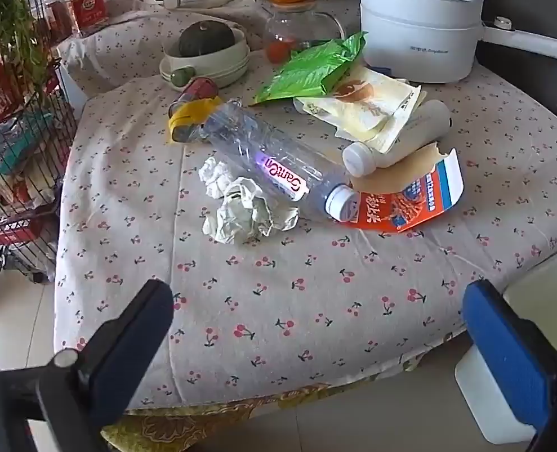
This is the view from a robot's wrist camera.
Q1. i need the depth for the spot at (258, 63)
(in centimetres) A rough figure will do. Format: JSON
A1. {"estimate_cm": 62}

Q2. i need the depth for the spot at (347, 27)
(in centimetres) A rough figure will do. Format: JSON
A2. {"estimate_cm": 66}

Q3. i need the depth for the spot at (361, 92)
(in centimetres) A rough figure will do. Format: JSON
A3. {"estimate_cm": 40}

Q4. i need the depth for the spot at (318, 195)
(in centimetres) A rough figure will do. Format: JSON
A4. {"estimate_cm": 31}

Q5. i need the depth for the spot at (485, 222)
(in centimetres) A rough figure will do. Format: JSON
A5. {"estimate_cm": 33}

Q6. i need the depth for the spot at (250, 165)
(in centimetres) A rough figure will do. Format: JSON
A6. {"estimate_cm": 37}

